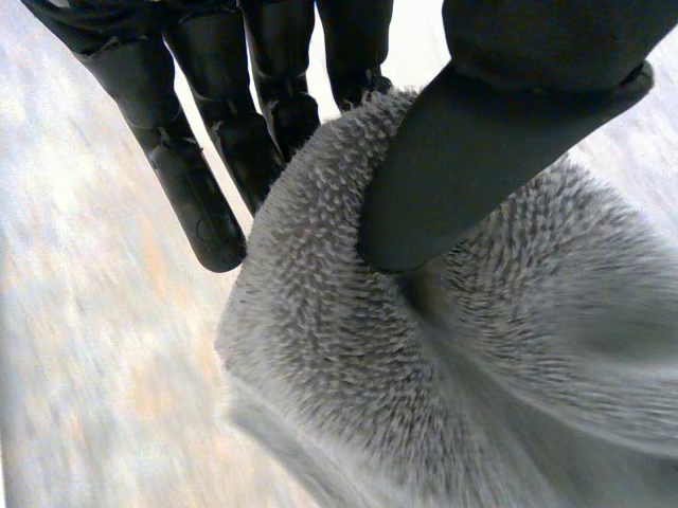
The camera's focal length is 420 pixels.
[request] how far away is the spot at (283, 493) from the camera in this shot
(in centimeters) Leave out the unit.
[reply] 52.1
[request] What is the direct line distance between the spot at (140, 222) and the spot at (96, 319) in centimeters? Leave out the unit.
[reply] 14.0
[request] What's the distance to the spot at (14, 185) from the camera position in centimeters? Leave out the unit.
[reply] 55.8
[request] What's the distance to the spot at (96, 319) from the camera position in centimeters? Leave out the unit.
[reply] 54.2
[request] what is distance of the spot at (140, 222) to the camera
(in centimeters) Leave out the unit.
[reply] 57.6
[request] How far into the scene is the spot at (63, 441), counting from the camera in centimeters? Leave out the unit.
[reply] 50.8
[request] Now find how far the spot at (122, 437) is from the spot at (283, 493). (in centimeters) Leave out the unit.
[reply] 21.4
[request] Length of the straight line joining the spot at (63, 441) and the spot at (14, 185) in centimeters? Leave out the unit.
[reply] 34.4
